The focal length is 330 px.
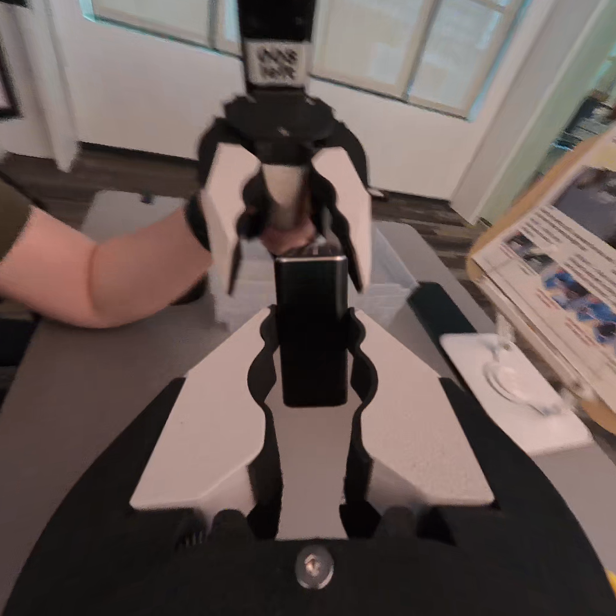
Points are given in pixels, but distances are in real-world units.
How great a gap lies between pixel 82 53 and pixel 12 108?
80.08 inches

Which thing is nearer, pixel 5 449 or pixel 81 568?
pixel 81 568

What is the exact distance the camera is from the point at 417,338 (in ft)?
1.866

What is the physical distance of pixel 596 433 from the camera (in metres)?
1.469

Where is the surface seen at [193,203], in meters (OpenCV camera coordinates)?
(-0.116, -0.103, 0.352)

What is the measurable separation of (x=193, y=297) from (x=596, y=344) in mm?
523

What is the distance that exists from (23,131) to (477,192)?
3580 millimetres

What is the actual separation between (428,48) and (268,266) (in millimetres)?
3040

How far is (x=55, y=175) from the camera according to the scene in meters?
2.214

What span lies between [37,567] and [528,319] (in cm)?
48.8

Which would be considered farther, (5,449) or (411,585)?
(5,449)

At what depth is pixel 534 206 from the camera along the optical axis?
0.465 meters

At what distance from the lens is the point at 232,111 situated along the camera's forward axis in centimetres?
22.5

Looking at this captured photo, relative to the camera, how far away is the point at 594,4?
241.3 cm

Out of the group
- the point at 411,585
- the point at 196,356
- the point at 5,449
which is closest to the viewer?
the point at 411,585

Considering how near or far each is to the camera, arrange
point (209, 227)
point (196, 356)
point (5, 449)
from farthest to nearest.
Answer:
point (196, 356) > point (5, 449) > point (209, 227)

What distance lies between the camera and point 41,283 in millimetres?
372

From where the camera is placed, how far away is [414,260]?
0.787 metres

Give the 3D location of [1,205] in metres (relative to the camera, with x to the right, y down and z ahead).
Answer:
(-0.295, -0.095, 0.341)

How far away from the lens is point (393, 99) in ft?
9.504

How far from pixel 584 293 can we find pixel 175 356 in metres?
0.506

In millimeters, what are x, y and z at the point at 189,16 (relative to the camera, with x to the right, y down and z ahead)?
(-749, -1837, 2335)
